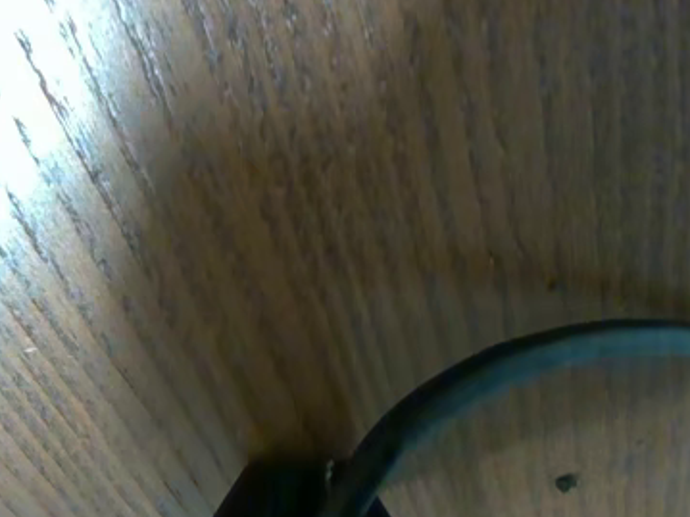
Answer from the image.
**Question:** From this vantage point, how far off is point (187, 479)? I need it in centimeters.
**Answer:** 9.2 cm from the camera.

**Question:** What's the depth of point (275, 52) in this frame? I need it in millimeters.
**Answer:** Roughly 61 mm.

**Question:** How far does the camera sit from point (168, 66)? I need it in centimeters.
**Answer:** Close to 6.0 cm.

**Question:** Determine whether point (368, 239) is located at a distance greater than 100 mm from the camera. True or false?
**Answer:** False

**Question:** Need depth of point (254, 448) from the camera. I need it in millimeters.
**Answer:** Maybe 90 mm.

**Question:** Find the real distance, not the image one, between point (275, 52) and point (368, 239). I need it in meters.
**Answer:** Straight line: 0.024 m.

